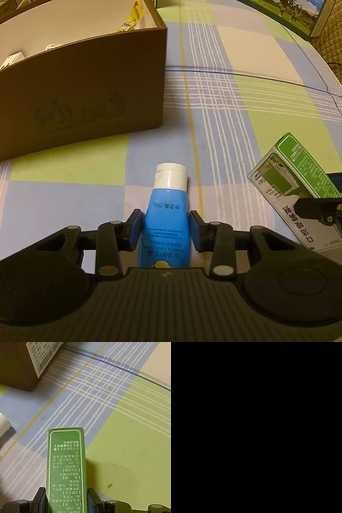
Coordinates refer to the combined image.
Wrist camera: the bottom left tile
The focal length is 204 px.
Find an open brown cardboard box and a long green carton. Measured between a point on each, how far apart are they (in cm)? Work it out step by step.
Open brown cardboard box: at (1, 346), depth: about 20.7 cm
Long green carton: at (66, 468), depth: about 13.8 cm
Difference across the image: about 14.9 cm
Depth difference = 20.7 - 13.8 = 6.9 cm
Distance = sqrt(difference across the image^2 + depth difference^2) = sqrt(14.9^2 + 6.9^2) = 16.4 cm
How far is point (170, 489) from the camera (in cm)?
19.0
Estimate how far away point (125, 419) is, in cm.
23.6
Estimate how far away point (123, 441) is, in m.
0.223
